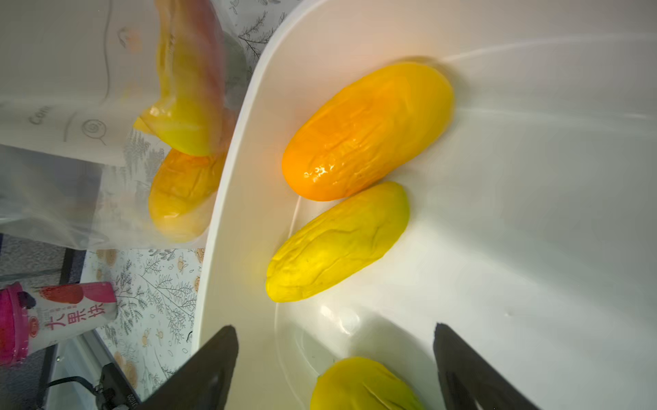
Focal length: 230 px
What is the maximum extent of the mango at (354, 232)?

Looks like 11.9 cm.

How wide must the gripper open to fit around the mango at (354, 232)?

Around 4.4 cm across.

